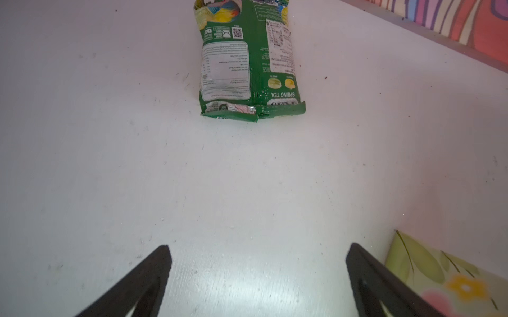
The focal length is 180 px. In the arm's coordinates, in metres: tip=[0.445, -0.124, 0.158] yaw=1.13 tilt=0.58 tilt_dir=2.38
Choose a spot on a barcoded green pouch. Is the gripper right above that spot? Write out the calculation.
Barcoded green pouch: at (249, 87)
Spot straight below the gripper: (233, 205)
Offset right in the image ≈ 0.015 m
Offset up in the image ≈ 0.135 m
Image right, in the arm's axes = (cos(yaw), sin(yaw)) = (cos(1.13), sin(1.13)) = (0.427, 0.904)
Image up, in the arm's axes = (-sin(yaw), cos(yaw)) = (-0.904, 0.427)
Move = offset right · image right + offset up · image up = 0.015 · (0.427, 0.904) + 0.135 · (-0.904, 0.427) = (-0.116, 0.071) m
New position = tip + move = (0.445, -0.124) + (-0.116, 0.071) = (0.329, -0.053) m
Distance to move = √((-0.116)² + 0.071²) = 0.136 m
Lined up (within 0.02 m)? 0.136 ≥ 0.02, so no
